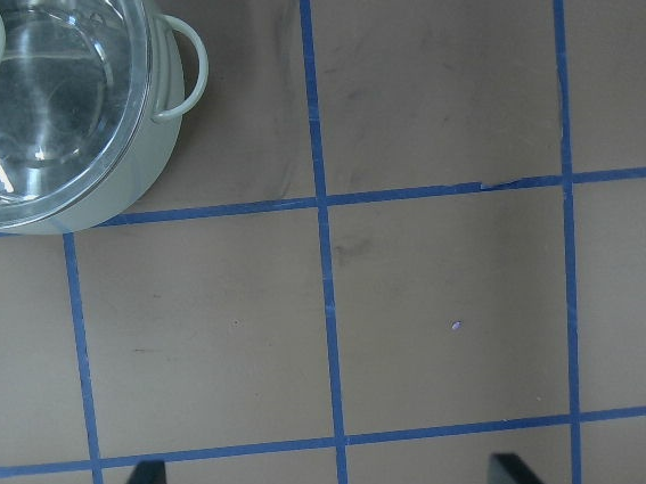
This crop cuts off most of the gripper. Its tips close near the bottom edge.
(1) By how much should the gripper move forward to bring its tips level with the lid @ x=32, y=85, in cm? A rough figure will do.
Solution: 29
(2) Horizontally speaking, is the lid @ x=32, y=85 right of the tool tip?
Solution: No
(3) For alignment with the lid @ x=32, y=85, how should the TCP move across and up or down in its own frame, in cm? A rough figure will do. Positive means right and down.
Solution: (-22, -19)
